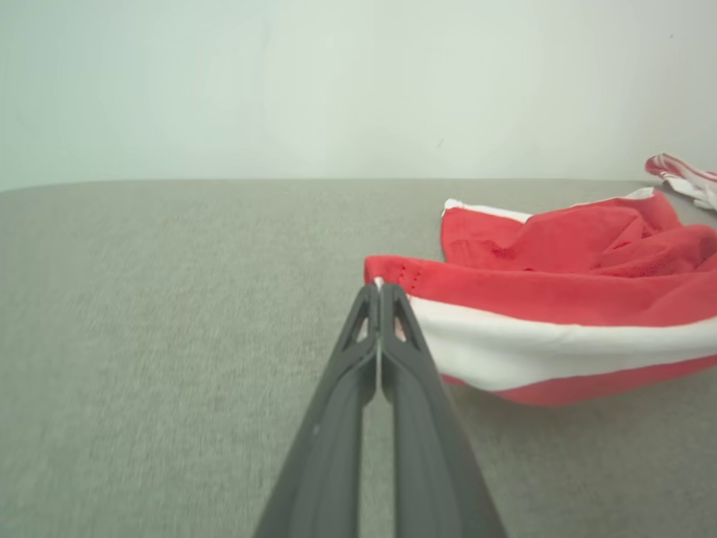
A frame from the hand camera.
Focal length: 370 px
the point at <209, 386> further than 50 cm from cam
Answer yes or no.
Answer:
No
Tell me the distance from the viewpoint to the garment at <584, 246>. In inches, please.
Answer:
10.2 in
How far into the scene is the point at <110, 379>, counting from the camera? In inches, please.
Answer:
7.5 in
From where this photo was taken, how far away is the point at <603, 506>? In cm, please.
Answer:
15.6 cm
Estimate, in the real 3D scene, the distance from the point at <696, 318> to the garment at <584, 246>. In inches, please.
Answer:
5.0 in
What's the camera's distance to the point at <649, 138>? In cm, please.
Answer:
69.1 cm
